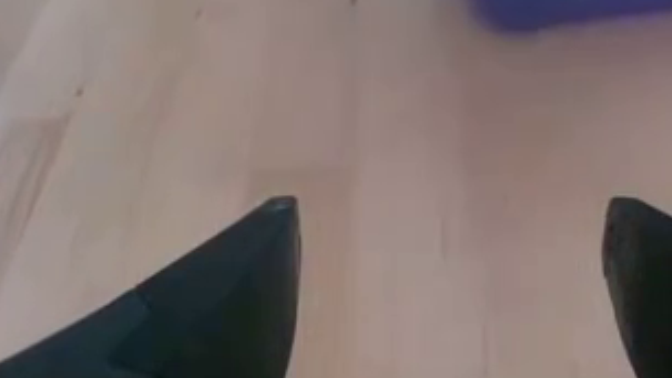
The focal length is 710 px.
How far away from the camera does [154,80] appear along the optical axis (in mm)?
363

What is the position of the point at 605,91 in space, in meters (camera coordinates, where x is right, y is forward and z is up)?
(0.121, 0.310, 0.044)

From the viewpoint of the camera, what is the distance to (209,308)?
0.073 meters

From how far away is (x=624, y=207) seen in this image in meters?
0.099

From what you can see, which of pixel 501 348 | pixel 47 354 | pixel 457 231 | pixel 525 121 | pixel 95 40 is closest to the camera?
pixel 47 354

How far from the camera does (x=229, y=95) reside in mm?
347

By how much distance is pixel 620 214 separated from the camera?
0.329 ft

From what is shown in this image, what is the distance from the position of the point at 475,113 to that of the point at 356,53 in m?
0.073

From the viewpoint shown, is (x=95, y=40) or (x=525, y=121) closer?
(x=525, y=121)

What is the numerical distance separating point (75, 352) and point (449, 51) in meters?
0.300

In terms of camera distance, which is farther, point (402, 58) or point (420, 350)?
point (402, 58)

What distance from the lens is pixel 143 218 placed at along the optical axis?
30.8 centimetres

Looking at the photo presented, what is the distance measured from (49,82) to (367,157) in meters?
0.179

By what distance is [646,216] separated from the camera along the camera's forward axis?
0.095 m

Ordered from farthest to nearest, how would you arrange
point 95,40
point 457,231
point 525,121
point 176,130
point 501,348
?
point 95,40 > point 176,130 > point 525,121 > point 457,231 > point 501,348

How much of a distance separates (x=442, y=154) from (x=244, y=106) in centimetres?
9.9

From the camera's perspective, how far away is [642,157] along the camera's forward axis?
0.284 m

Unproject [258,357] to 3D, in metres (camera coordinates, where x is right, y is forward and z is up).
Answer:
(-0.009, 0.086, -0.019)

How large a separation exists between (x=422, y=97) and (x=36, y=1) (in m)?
0.248

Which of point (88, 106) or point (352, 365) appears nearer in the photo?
point (352, 365)

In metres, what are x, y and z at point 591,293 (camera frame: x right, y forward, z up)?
(0.091, 0.252, -0.037)

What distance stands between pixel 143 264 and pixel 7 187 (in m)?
0.086

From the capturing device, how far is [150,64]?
0.371m
